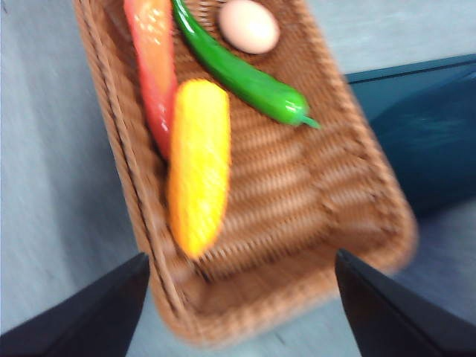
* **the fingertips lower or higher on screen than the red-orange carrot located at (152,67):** Lower
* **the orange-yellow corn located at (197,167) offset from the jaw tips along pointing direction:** 13.6 cm
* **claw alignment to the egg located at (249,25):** Right by 0.5 cm / up by 9.5 cm
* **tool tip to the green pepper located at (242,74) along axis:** 22.1 cm
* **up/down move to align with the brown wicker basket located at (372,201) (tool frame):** Down by 4.4 cm
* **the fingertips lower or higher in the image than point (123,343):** Higher
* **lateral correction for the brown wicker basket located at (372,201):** Right
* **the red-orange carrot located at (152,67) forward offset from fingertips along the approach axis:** 19.1 cm
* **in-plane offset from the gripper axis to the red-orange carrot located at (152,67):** Left by 7.6 cm / up by 5.9 cm
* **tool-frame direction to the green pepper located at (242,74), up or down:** Up
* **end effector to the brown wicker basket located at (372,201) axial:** 15.0 cm
